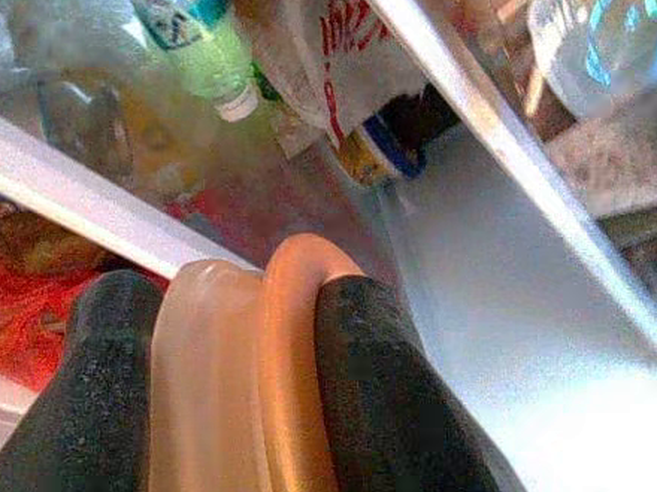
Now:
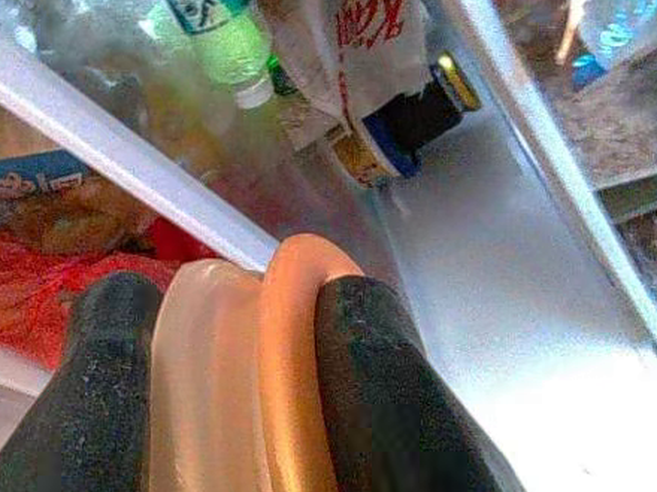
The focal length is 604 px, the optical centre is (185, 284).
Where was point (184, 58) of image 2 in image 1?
[162, 72]
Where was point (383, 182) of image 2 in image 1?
[387, 182]
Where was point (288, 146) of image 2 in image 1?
[281, 154]
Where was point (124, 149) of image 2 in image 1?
[82, 190]
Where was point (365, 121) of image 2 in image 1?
[363, 124]
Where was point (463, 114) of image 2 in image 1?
hidden
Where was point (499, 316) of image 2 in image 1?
[504, 326]
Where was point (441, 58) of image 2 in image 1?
hidden
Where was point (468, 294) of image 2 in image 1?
[472, 301]
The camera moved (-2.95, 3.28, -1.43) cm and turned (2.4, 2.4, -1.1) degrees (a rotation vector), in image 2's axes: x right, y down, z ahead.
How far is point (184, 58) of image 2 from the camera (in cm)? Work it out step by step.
Same point in image 1: (162, 72)
Lens distortion: small
Without the rotation = (162, 72) rotated by (-2.4, -2.4, 1.1) degrees = (141, 99)
Disparity in x = 141 − 184 = -43 px
Pixels from centre = 141 − 185 = -44 px
Depth = (focal length × move right − pixels from centre × move ahead) / disparity = (604 × (-2.95) − (-44) × (-1.43)) / (-43) = (-1781.8 − 62.92) / (-43) = -1844.72 / (-43) = 42.9 cm
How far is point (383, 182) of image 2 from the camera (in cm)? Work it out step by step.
Same point in image 1: (387, 182)
Lens distortion: small
Without the rotation = (387, 182) rotated by (-2.4, -2.4, 1.1) degrees = (360, 213)
Disparity in y = 213 − 182 = 31 px
Pixels from centre = 213 − 284 = -71 px
Depth = (focal length × move down − pixels from centre × move ahead) / disparity = (604 × 3.28 − (-71) × (-1.43)) / 31 = (1981.12 − 101.53) / 31 = 1879.59 / 31 = 60.6 cm
